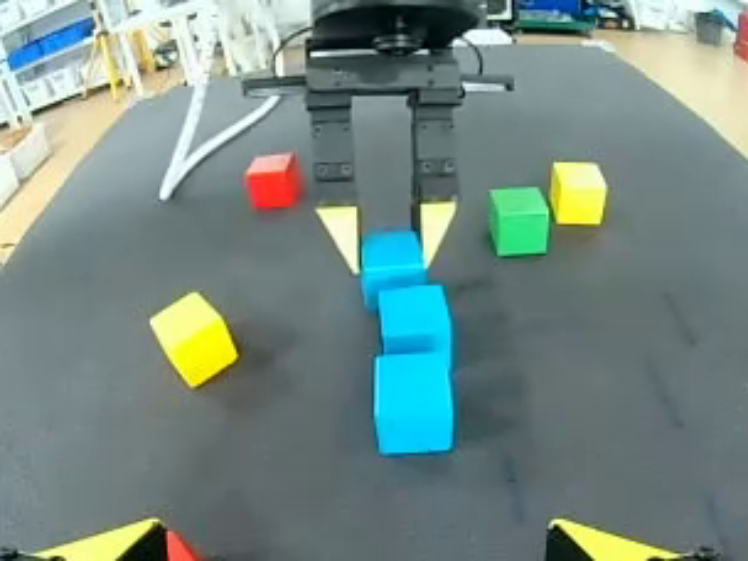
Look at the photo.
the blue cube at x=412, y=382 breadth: 2.9 cm
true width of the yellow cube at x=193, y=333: 3.2 cm
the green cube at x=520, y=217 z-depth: 28.0 cm
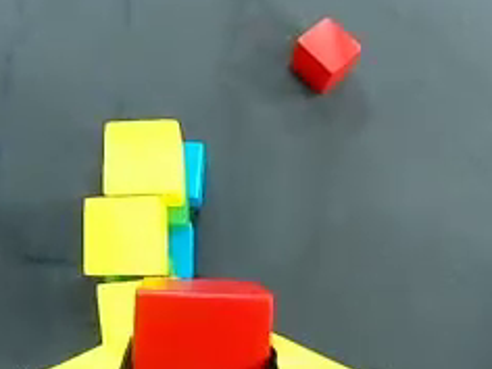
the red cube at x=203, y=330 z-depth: 9.3 cm
